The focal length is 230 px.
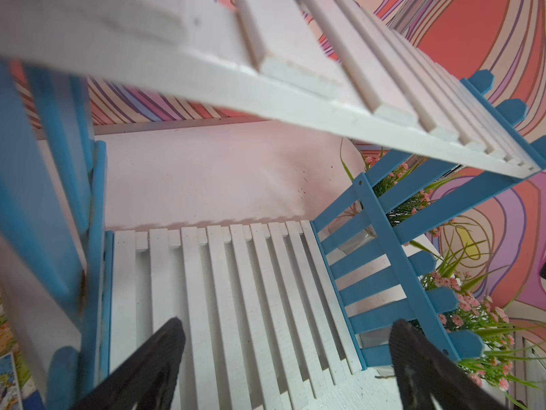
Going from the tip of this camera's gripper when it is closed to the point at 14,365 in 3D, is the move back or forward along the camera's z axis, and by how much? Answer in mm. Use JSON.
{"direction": "forward", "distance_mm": 71}

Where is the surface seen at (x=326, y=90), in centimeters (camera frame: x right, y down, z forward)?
(1.2, -2.3, 4.8)

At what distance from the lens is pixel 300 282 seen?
1.113ft

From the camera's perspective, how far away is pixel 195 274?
0.893ft

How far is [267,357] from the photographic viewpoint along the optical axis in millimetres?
262

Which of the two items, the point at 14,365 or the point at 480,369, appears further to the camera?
the point at 480,369

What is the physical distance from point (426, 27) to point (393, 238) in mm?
569

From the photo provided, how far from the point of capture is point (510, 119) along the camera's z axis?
0.183 m

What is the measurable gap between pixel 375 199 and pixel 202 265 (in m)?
0.230

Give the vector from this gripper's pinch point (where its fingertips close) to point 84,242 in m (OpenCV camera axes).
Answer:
(-0.108, -0.030, 0.036)

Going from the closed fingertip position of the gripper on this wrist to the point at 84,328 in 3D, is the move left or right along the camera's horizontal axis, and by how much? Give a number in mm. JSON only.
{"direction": "left", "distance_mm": 91}

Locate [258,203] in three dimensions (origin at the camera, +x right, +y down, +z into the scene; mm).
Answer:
(-24, -2, 386)

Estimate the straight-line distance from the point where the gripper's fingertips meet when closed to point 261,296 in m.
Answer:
0.215

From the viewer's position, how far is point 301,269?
0.339m

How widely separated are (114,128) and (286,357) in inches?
15.09

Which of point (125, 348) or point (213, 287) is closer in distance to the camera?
point (125, 348)

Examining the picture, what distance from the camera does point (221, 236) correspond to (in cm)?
30.9

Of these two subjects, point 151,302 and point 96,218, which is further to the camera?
point 151,302

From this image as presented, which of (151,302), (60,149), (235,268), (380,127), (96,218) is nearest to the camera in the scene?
(380,127)

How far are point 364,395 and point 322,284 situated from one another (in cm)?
13.9

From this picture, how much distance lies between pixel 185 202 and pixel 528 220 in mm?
717

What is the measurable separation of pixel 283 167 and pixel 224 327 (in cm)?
29.6

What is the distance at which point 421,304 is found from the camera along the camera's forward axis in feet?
0.787

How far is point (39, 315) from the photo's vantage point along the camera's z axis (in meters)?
0.212

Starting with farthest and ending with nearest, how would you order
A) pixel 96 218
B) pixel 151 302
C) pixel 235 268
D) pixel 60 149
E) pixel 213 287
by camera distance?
pixel 235 268, pixel 213 287, pixel 151 302, pixel 96 218, pixel 60 149

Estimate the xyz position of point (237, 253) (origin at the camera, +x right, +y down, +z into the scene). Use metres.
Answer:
(-0.047, 0.059, 0.309)

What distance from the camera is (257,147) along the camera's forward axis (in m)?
0.459
